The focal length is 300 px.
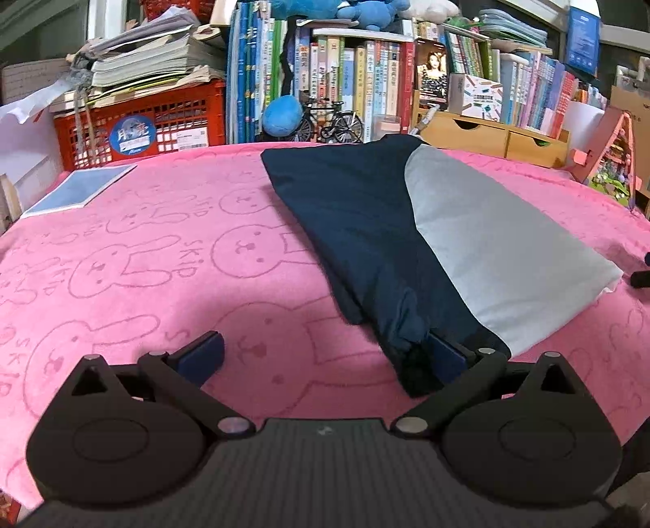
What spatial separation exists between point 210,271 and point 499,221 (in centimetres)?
21.8

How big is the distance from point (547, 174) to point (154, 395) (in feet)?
2.456

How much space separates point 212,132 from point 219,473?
531 millimetres

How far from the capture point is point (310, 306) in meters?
0.180

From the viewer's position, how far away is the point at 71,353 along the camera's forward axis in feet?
0.431

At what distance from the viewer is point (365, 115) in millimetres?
555

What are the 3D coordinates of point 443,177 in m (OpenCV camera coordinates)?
(0.105, -0.078, 0.248)

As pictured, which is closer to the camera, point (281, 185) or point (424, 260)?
point (424, 260)

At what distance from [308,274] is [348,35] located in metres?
0.501

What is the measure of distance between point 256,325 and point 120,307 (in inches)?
3.84

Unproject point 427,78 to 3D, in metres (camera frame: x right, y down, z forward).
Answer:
(0.211, -0.382, 0.514)

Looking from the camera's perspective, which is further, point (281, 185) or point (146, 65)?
point (146, 65)

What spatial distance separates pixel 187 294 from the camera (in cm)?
18.3

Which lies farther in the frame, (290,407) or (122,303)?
(122,303)

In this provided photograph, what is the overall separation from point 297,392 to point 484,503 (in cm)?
10.7

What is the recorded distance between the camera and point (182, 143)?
18.34 inches

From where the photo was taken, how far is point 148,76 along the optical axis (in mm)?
353

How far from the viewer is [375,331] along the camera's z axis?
0.517 ft

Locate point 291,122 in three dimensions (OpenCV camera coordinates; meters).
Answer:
(-0.055, -0.242, 0.475)

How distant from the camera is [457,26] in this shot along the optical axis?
509 millimetres

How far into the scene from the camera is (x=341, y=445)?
52 millimetres

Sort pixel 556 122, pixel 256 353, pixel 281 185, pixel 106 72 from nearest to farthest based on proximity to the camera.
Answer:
pixel 256 353
pixel 281 185
pixel 106 72
pixel 556 122

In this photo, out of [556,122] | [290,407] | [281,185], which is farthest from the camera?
[556,122]
